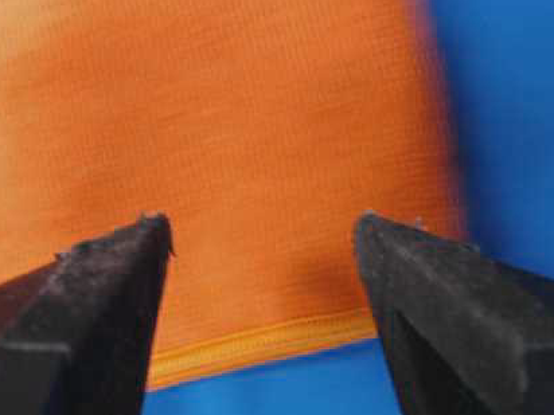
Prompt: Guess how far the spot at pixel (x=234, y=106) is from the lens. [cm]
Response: About 22.1 cm

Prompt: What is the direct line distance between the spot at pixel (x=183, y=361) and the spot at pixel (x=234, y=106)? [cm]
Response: About 6.5 cm

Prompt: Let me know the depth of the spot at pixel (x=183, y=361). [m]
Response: About 0.217 m

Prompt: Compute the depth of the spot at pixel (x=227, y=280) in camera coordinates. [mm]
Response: About 217 mm

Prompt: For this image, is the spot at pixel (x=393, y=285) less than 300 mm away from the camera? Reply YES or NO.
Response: YES

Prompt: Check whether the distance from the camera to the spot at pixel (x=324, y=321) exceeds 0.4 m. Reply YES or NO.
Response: NO

